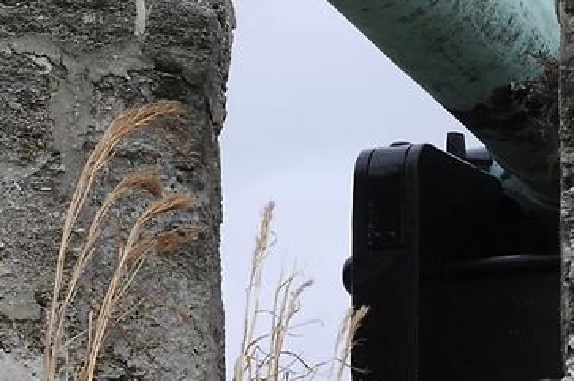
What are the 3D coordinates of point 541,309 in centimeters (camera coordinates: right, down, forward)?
(51, 24, 1049)

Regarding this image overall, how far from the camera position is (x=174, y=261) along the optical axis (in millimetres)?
8718

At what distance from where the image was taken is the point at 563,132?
7432 mm

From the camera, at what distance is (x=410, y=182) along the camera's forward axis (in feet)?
34.2

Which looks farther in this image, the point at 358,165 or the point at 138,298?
the point at 358,165

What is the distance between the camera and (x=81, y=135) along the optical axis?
28.4 ft

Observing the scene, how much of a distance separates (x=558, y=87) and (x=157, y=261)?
36.3 inches

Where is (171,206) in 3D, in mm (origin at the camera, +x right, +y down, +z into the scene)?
(-189, 26, 8623)

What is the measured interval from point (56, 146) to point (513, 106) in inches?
36.2

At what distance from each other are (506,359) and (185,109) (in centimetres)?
185

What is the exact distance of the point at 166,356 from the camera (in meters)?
8.64

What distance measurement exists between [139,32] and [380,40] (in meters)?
0.47

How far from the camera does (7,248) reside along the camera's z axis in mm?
8483

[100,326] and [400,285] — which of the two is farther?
[400,285]

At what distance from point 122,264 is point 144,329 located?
304mm

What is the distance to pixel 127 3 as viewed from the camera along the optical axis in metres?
8.77

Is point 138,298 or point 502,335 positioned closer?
point 138,298

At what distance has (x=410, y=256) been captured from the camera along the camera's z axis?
10364 millimetres

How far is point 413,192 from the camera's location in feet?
34.2

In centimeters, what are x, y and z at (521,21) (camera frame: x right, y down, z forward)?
(39, -28, 878)

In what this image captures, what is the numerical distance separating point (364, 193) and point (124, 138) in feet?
6.01
